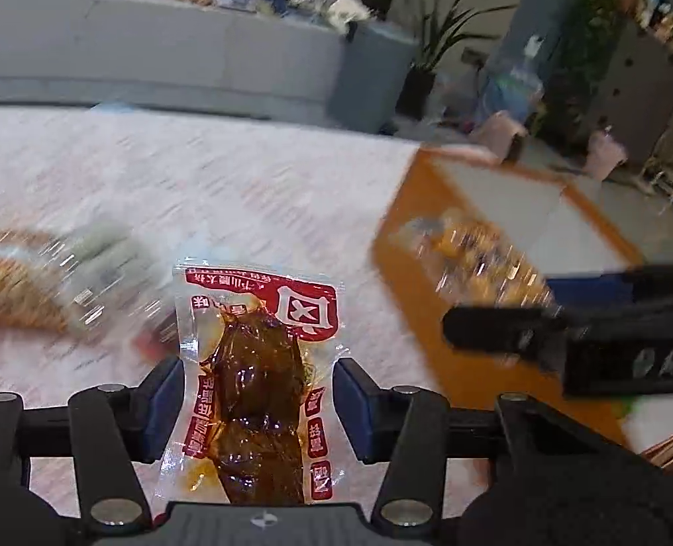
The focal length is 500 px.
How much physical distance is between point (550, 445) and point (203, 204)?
402 mm

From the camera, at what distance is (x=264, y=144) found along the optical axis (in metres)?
0.570

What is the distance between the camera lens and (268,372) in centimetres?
15.3

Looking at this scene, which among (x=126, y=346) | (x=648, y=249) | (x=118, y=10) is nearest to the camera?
(x=126, y=346)

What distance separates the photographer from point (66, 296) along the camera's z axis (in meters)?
0.259

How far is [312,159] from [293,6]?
1.393 metres

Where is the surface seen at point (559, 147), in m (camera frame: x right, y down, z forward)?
(1.334, -0.712, 2.627)

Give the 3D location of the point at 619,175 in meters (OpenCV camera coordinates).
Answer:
(1.918, -0.614, 2.868)

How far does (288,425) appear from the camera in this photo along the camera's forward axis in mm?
147

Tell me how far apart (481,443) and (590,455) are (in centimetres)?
2.8

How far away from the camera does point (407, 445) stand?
84 millimetres

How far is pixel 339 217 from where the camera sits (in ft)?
1.652

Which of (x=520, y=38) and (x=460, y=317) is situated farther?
(x=520, y=38)

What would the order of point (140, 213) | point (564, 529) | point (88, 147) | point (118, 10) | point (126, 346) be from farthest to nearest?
1. point (118, 10)
2. point (88, 147)
3. point (140, 213)
4. point (126, 346)
5. point (564, 529)

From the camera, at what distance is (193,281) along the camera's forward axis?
0.173 m

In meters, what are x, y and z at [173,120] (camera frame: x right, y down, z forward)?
(-0.191, -0.182, 0.543)

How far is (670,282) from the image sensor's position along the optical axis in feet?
0.622

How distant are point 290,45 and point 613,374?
1.785 m

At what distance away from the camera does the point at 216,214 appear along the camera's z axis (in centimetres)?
43.8

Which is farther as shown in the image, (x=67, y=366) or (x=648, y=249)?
(x=648, y=249)

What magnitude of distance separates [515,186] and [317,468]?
40.3 cm

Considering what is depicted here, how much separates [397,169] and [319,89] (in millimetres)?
1335

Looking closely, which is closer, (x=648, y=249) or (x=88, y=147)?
(x=88, y=147)
